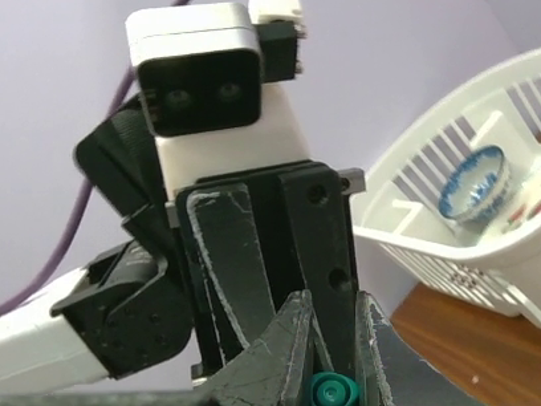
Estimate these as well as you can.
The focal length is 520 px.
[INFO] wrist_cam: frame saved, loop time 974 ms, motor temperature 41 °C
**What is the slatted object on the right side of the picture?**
A white plastic basket

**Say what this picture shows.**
It shows a black and white robot arm beside a white plastic basket with a patterned bowl in it, with gripper fingers and a round teal-green item at the bottom.

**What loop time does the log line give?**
The log line gives a loop time of 974 ms.

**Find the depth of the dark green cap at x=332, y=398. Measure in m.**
about 0.111 m

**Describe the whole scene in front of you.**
A black and white robot arm with a camera unit mounted on it fills the middle of the view, against a plain pale wall. To the right, a white slatted plastic basket holding a blue and white bowl sits by a brown wooden surface. At the bottom, a round teal-green item shows between the grey gripper fingers.

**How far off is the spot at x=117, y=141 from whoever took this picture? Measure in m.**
about 0.262 m

